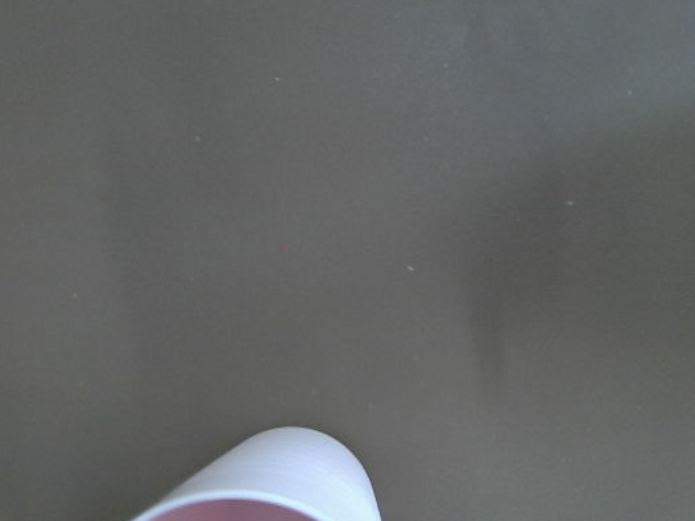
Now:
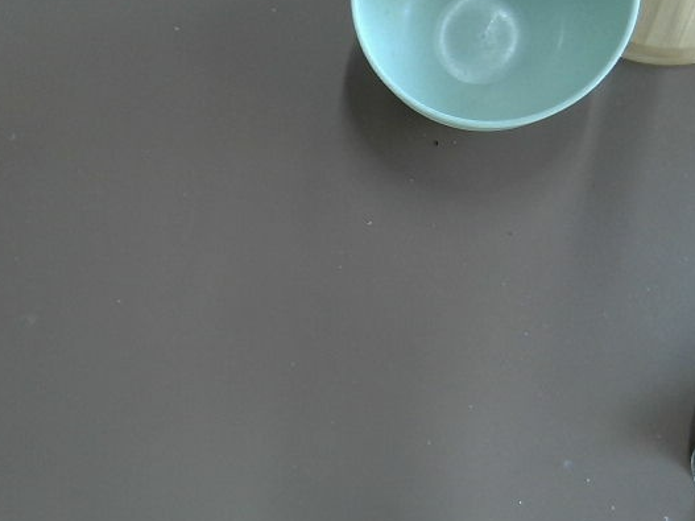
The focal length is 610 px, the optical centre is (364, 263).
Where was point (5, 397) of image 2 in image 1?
out of view
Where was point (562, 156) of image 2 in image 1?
out of view
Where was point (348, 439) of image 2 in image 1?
out of view
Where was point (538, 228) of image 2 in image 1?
out of view
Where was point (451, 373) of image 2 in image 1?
out of view
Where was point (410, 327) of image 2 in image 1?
out of view
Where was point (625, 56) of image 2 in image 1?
out of view
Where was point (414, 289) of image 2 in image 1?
out of view
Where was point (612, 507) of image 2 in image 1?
out of view
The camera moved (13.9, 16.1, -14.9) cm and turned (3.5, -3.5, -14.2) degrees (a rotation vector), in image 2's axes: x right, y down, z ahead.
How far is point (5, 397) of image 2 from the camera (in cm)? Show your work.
In image 1: out of view, so can't triangulate
Estimated depth ≈ 35.9 cm
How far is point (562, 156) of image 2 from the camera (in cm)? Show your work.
In image 1: out of view, so can't triangulate
Estimated depth ≈ 33.5 cm
